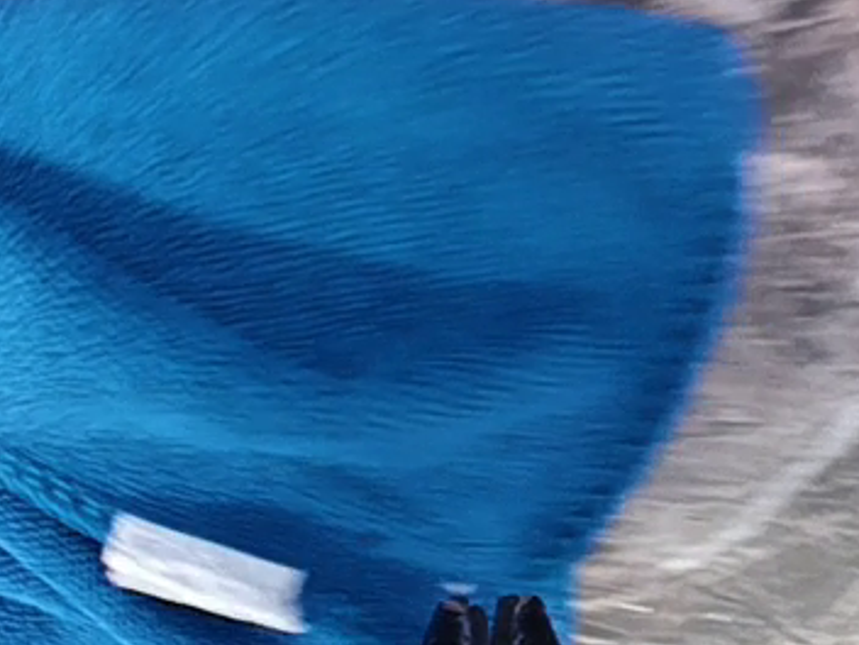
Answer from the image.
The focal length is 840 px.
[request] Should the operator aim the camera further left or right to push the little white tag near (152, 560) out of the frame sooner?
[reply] right
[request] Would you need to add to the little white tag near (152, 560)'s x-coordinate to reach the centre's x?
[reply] yes
